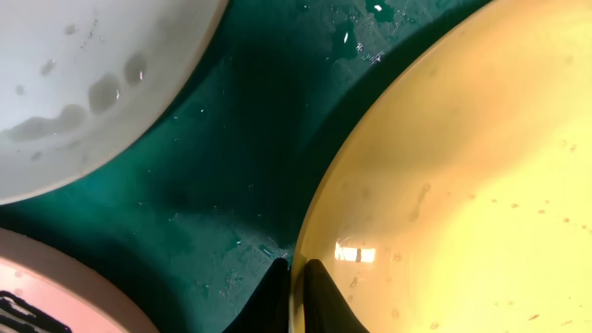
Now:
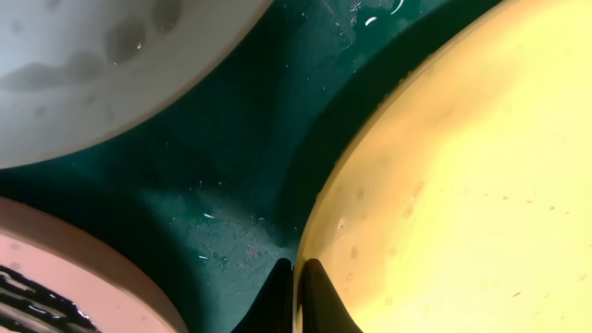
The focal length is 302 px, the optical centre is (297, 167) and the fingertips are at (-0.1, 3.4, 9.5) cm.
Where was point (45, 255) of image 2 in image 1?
[43, 284]
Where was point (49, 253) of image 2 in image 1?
[46, 283]
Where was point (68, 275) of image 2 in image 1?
[63, 301]
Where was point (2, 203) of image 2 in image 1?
[3, 233]
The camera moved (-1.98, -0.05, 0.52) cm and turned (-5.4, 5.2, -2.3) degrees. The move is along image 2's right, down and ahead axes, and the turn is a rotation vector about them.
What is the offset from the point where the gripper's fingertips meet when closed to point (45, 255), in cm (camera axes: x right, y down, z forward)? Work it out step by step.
In image 1: (43, 284)
Lens distortion: small
With the camera's turn undone = (43, 284) rotated by (5.4, -5.2, 2.3) degrees = (-3, 250)
Parallax in x = -3 − 45 = -48 px
Pixels from centre = -3 − 297 = -300 px
Depth = (focal length × move right − pixels from centre × move ahead) ÷ parallax = (302 × (-1.98) − (-300) × 0.52) ÷ (-48) = (-597.96 − (-156)) ÷ (-48) = -441.96 ÷ (-48) = 9.2 cm
Right of the camera = (x − centre x) × depth ÷ focal length = (45 − 297) × 9.2 ÷ 302 = -7.7 cm
Down from the camera = (y − centre y) × depth ÷ focal length = (255 − 167) × 9.2 ÷ 302 = 2.7 cm
Offset = (right, down, depth) − fingertips = (-7.7, 2.7, 9.2) − (-0.1, 3.4, 9.5) = (-7.6, -0.7, -0.3) cm
Between the fingers? no
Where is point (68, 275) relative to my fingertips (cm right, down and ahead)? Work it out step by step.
In image 1: (63, 301)
Lens distortion: small
With the camera's turn undone = (63, 301) rotated by (5.4, -5.2, 2.3) degrees = (21, 267)
Parallax in x = 21 − 68 = -47 px
Pixels from centre = 21 − 297 = -276 px
Depth = (focal length × move right − pixels from centre × move ahead) ÷ parallax = (302 × (-1.98) − (-276) × 0.52) ÷ (-47) = (-597.96 − (-143.52)) ÷ (-47) = -454.44 ÷ (-47) = 9.7 cm
Right of the camera = (x − centre x) × depth ÷ focal length = (68 − 297) × 9.7 ÷ 302 = -7.4 cm
Down from the camera = (y − centre y) × depth ÷ focal length = (275 − 167) × 9.7 ÷ 302 = 3.5 cm
Offset = (right, down, depth) − fingertips = (-7.4, 3.5, 9.7) − (-0.1, 3.4, 9.5) = (-7.3, 0.1, 0.2) cm
Between the fingers? no
